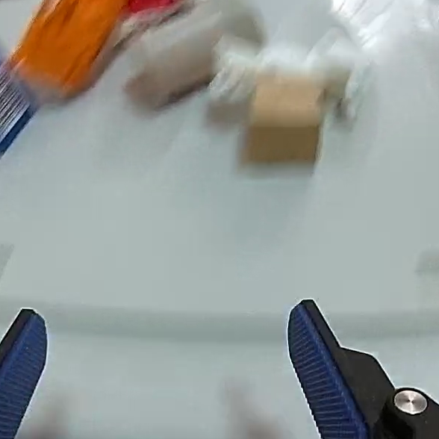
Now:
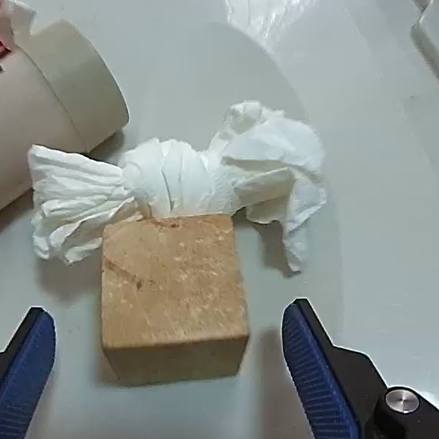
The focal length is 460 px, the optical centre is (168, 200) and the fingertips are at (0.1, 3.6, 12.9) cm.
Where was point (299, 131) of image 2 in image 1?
[355, 50]
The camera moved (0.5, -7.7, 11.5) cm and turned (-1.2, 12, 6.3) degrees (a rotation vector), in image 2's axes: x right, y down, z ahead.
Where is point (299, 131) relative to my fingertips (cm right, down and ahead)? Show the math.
Match in image 1: (355, 50)
Lens distortion: too large to triangulate
Depth: about 13.6 cm
Right of the camera = (x - centre x) * depth / focal length = (299 - 168) * 13.6 / 460 = 3.9 cm
Down from the camera = (y - centre y) * depth / focal length = (131 - 200) * 13.6 / 460 = -2.0 cm
Offset = (right, down, depth) - fingertips = (3.9, -2.0, 13.6) - (0.1, 3.6, 12.9) = (3.8, -5.6, 0.7) cm
Between the fingers? no
